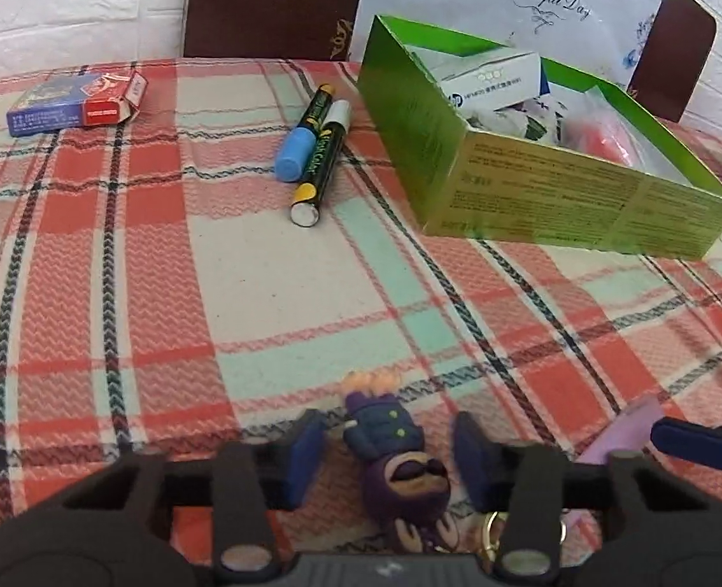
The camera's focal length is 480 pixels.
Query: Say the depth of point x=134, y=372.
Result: ~16.1 cm
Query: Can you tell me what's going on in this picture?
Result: A gripper is reaching toward a small purple figure on a plaid cloth, with two markers, a small red and blue box, and an open green box of assorted items beyond it.
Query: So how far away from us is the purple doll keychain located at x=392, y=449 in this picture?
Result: ~13.4 cm
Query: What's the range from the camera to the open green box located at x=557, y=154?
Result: ~23.0 cm
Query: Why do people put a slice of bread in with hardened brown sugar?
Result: The sugar takes up moisture from the bread and softens again.
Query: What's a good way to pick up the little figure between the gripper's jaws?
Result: Close the jaws gently around its body and lift slowly so it doesn't slip.
